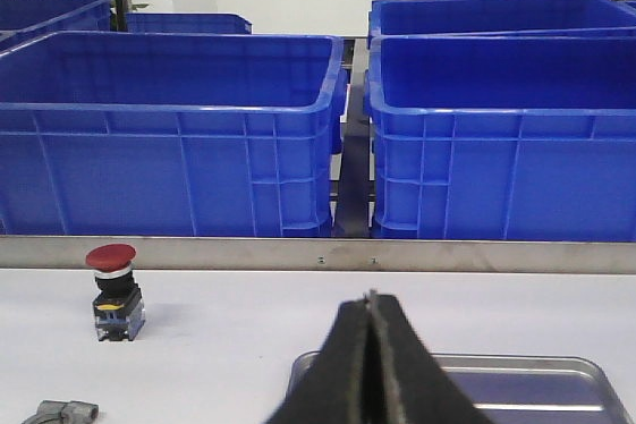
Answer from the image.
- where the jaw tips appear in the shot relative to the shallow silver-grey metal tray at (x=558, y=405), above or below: Above
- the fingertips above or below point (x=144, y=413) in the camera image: Above
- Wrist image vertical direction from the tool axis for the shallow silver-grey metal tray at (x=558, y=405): Down
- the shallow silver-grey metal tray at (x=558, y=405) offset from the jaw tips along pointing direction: 22.1cm
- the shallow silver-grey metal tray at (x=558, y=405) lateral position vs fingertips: Right by 13.5cm
